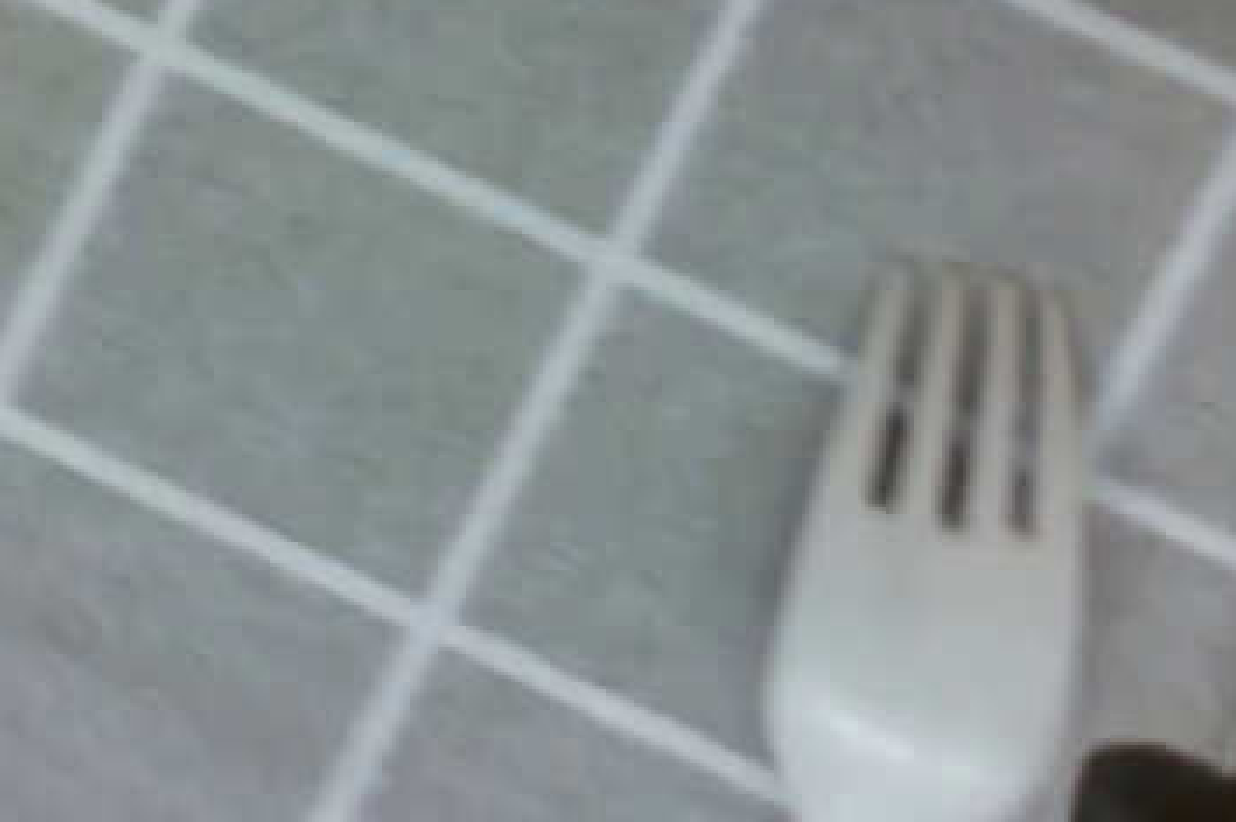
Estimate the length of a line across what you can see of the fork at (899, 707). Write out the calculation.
Actual size ≈ 2.9 cm
Edge pixels: (766, 686), (1063, 733)
Size in pixels = sqrt((1063 - 766)^2 + (733 - 686)^2) = 301 px
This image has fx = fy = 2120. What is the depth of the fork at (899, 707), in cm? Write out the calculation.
Depth = focal length * actual size / size in pixels = 2120 * 2.9 / 301 = 20.4 cm
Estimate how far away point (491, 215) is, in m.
0.203
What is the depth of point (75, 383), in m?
0.204
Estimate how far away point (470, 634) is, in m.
0.205
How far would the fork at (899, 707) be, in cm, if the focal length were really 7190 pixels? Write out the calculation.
Depth = focal length * actual size / size in pixels = 7190 * 2.9 / 301 = 69.3 cm
